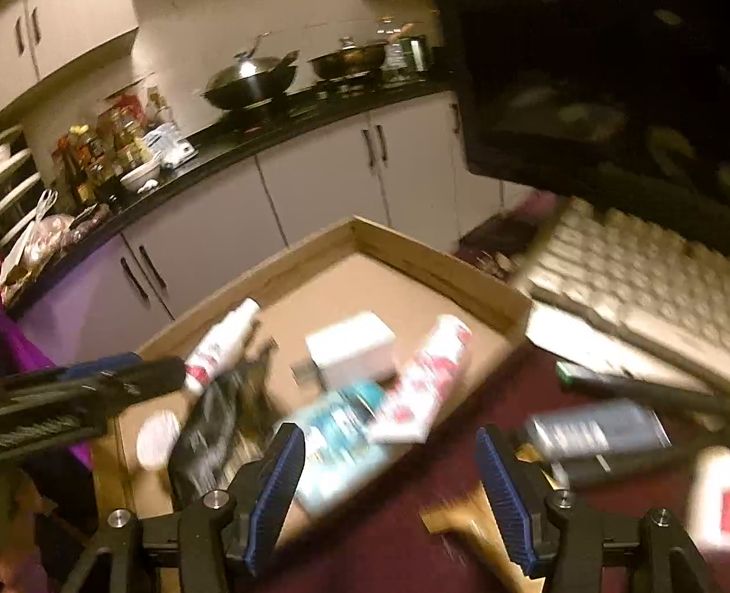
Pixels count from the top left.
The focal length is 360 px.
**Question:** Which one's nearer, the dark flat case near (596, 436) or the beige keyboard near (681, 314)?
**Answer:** dark flat case

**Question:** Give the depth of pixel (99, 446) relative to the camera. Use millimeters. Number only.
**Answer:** 188

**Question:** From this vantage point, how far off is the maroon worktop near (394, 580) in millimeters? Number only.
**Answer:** 132

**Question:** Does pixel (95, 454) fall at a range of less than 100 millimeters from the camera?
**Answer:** nope

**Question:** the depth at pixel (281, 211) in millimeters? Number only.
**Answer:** 942

